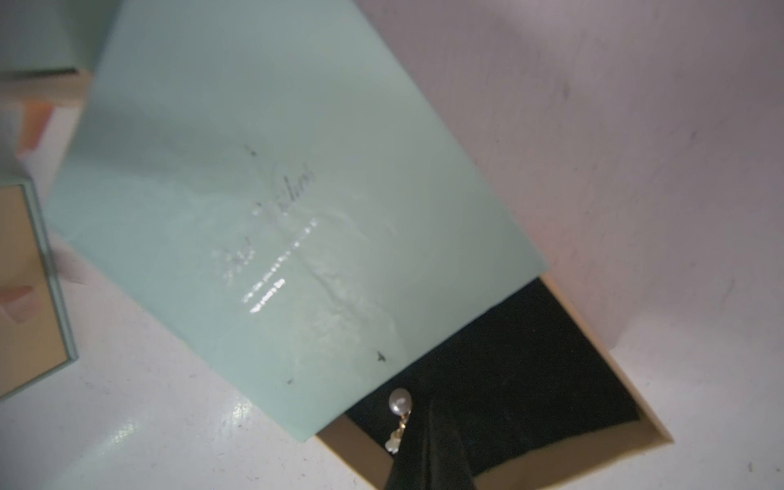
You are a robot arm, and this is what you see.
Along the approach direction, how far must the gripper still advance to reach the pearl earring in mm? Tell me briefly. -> The pearl earring: 14 mm.
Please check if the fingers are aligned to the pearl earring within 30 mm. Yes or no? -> yes
